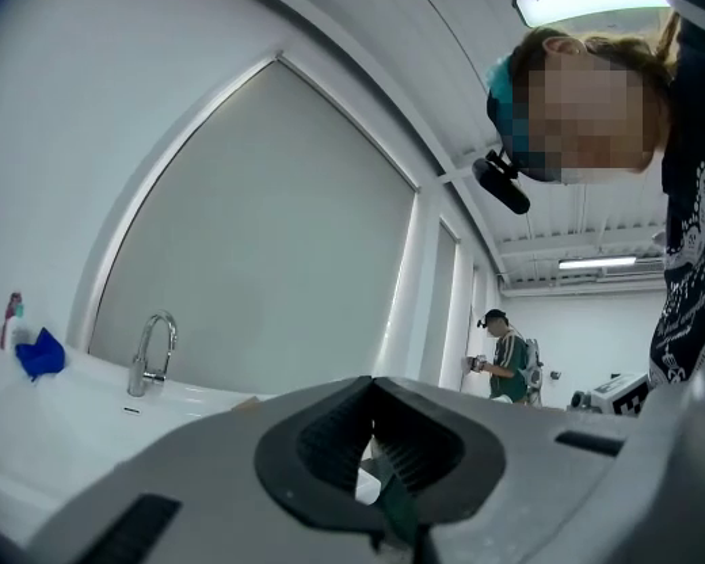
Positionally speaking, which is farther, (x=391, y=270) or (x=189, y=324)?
(x=391, y=270)

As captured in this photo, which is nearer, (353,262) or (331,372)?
(331,372)

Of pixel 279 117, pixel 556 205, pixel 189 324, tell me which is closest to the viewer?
pixel 189 324

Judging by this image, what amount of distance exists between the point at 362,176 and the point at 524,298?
400.4 centimetres

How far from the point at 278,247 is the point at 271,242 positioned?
4.2 centimetres

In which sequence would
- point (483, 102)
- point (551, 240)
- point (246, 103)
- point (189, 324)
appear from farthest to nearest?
point (551, 240) → point (483, 102) → point (246, 103) → point (189, 324)

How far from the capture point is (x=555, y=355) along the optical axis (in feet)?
8.405

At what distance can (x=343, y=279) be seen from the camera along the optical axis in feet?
4.072

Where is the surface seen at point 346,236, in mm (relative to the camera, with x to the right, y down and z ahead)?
(-40, -285, 1265)

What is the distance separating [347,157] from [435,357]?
6.774 ft

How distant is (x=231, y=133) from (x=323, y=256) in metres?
0.796

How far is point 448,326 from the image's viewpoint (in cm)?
225.4

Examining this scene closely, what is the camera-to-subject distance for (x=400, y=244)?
5.451 feet

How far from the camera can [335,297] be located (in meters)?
1.194

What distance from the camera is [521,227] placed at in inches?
92.06

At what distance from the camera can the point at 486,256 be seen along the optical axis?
2935 mm

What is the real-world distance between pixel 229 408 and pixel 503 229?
137.30 inches

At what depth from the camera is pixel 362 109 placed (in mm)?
1259

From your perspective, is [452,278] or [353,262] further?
[452,278]

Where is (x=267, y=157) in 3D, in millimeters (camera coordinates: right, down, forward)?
(-442, -628, 922)

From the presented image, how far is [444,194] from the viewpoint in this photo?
1946 millimetres

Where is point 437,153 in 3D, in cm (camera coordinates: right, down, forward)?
(74.8, -116.9, 157.2)

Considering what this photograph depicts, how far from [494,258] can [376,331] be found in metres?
2.761
